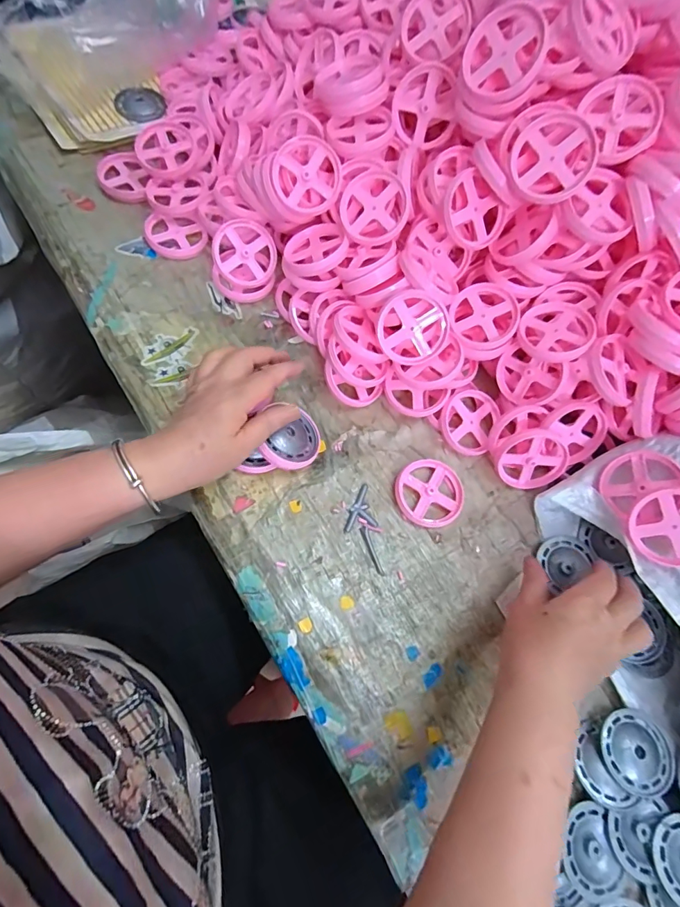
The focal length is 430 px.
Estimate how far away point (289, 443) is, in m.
0.386
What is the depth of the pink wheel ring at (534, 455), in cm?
40.9
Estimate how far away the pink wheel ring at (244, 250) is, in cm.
44.6
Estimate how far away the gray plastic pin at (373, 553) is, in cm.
38.4
